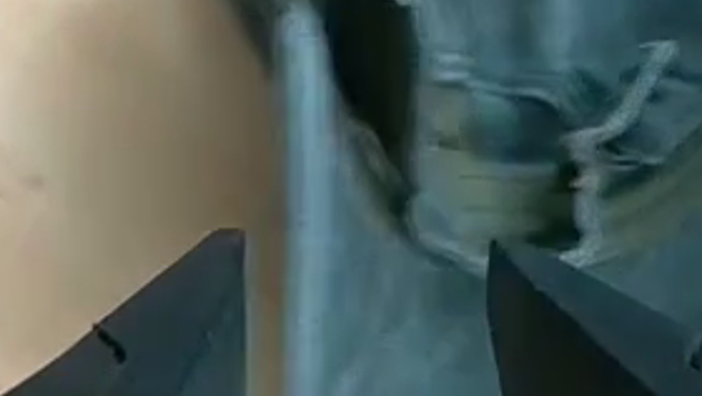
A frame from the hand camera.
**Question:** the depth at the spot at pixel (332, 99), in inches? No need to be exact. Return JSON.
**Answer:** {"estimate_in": 6}

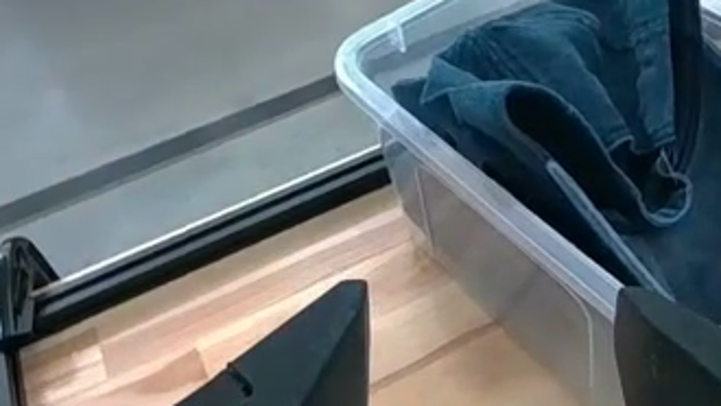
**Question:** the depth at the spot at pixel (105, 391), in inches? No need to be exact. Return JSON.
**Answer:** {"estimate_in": 18}

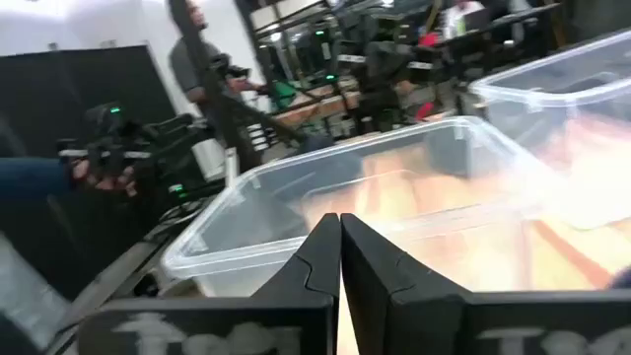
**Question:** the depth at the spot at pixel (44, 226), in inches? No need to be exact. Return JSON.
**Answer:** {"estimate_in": 82}

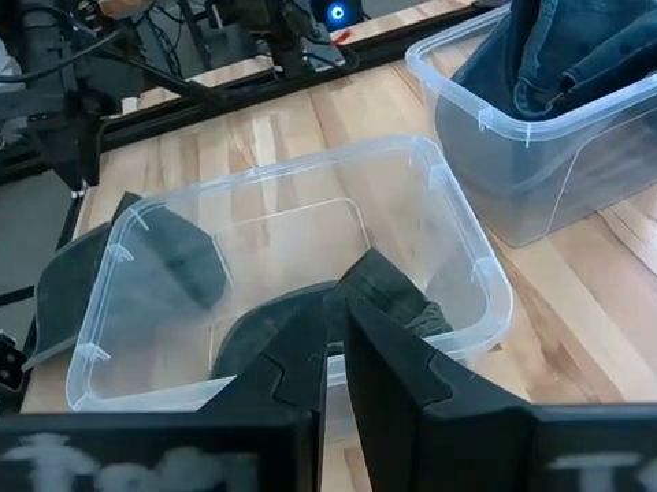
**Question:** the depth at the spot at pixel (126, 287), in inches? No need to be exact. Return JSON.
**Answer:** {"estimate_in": 13}

